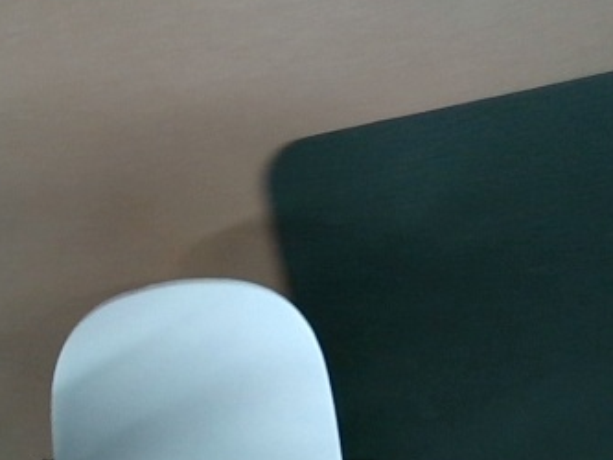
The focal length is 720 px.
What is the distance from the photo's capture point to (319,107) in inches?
6.86

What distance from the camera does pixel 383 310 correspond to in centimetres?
18.9

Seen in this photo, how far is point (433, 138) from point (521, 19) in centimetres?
3.5

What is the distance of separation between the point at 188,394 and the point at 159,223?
0.048m

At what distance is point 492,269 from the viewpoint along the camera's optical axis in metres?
0.191

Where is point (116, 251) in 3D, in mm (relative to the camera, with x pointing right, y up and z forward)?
(-47, -5, 175)

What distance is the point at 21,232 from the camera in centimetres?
17.0

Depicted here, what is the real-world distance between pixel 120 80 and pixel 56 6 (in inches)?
0.86

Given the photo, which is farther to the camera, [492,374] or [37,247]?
[492,374]

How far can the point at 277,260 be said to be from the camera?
0.182 meters

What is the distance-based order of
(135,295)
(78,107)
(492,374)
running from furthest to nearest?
(492,374)
(78,107)
(135,295)

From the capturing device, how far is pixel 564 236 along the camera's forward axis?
0.192 meters

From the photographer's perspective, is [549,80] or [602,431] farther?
[602,431]

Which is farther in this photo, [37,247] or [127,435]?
[37,247]

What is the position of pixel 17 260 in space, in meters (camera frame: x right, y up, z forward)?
(-0.072, -0.008, 0.172)

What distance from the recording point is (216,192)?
17.5cm

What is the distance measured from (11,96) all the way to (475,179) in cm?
11.5

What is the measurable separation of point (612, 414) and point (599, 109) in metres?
0.086

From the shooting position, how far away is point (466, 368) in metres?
0.197

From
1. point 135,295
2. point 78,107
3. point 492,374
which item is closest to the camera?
point 135,295

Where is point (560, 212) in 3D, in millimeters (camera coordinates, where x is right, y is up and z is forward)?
(65, 5, 190)

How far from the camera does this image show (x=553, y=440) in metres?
0.206

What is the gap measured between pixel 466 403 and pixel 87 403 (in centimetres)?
10.6
